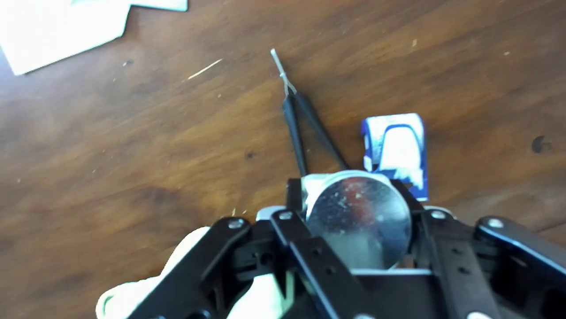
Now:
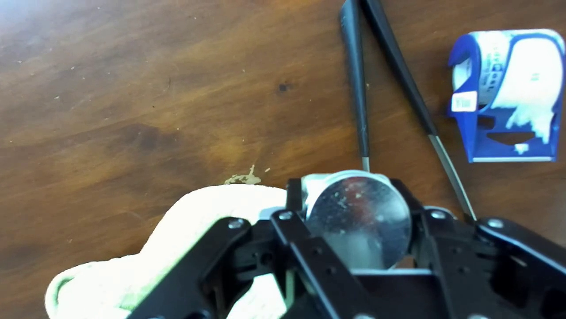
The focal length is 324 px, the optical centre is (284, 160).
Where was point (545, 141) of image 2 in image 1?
[420, 188]
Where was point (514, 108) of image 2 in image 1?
[395, 169]
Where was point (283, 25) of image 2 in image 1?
[246, 114]
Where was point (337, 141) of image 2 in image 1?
hidden
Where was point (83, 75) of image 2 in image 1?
[111, 155]
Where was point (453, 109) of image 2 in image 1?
[364, 166]
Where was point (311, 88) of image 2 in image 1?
[269, 155]
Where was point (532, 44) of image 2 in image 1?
[396, 133]
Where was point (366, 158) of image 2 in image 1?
hidden
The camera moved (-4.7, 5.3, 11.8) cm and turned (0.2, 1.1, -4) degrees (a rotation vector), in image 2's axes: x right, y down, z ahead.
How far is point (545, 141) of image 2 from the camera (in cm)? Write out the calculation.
Match in image 1: (420, 188)
Lens distortion: small
Without the rotation = (420, 188) rotated by (-0.2, -1.1, 4) degrees = (410, 198)
Disparity in x = 410 - 545 = -135 px
Pixels from centre = 410 - 284 = 126 px
Depth = (focal length · move right - pixels from centre · move ahead) / disparity = (324 · (-4.7) - 126 · 11.8) / (-135) = (-1522.8 - 1486.8) / (-135) = -3009.6 / (-135) = 22.3 cm
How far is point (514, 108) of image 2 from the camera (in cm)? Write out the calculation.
Match in image 1: (395, 169)
Lens distortion: small
Without the rotation = (395, 169) rotated by (-0.2, -1.1, 4) degrees = (387, 178)
Disparity in x = 387 - 514 = -127 px
Pixels from centre = 387 - 284 = 103 px
Depth = (focal length · move right - pixels from centre · move ahead) / disparity = (324 · (-4.7) - 103 · 11.8) / (-127) = (-1522.8 - 1215.4) / (-127) = -2738.2 / (-127) = 21.6 cm
